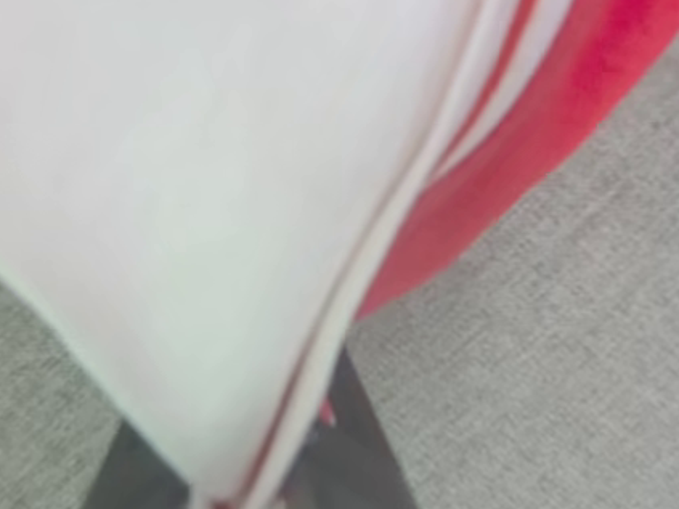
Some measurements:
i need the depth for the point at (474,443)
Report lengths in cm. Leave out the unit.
15.4
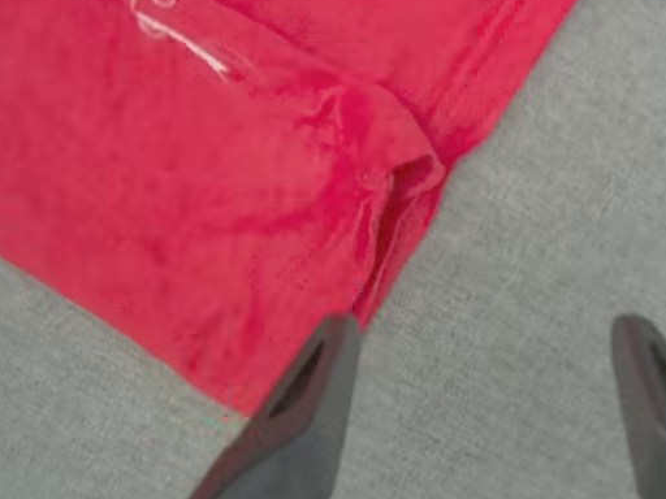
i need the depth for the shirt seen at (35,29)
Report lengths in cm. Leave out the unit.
18.5
